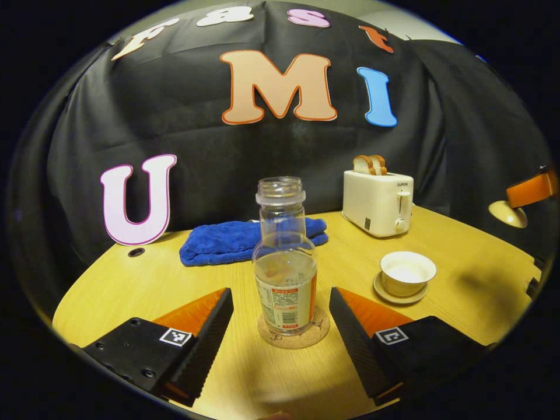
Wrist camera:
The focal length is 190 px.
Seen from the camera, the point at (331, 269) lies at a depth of 12.0 inches.
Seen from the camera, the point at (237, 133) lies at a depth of 18.3 inches.
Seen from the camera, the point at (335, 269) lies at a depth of 11.8 inches.
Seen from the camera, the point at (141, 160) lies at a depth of 16.7 inches.
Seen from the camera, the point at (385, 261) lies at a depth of 9.0 inches.
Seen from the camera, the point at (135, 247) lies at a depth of 15.9 inches.
